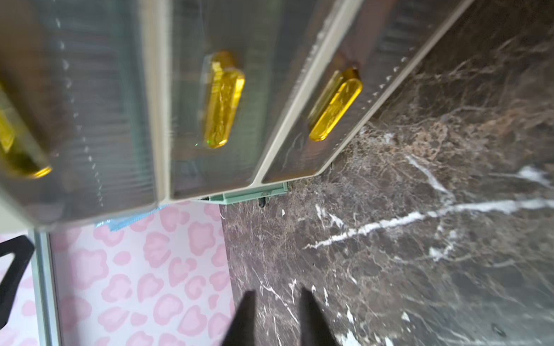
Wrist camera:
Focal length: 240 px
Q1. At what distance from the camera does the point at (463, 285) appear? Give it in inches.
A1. 6.1 in

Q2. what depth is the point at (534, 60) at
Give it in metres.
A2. 0.114 m

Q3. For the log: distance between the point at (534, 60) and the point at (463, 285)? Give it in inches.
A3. 4.9 in

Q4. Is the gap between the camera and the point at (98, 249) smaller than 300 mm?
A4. no

